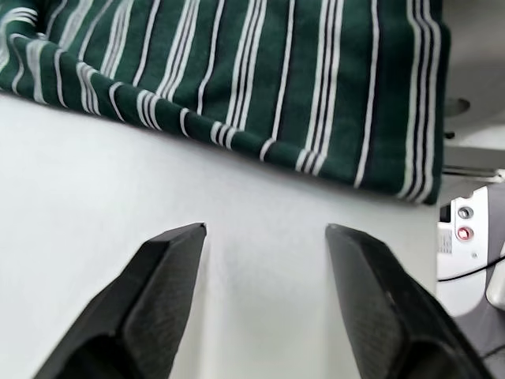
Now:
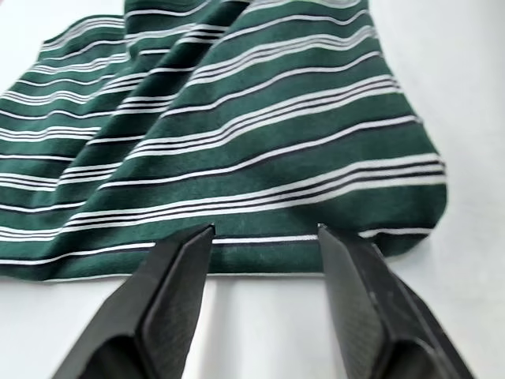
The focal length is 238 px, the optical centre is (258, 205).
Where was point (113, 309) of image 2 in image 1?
on the gripper
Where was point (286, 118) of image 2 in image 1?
moved
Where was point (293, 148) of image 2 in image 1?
moved
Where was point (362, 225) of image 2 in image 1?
moved
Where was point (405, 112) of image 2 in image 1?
moved
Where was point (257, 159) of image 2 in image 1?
moved
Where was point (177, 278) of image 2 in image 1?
on the gripper
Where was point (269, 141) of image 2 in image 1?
moved
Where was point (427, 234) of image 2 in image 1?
moved
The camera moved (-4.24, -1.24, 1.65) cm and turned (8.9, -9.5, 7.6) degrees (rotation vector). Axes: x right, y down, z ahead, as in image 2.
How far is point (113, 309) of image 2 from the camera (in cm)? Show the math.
Same point in image 1: it moves with the camera, so can't triangulate
Estimated depth ≈ 5.5 cm
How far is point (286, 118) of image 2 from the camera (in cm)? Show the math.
Same point in image 1: it moved, so can't triangulate
Estimated depth ≈ 11.9 cm
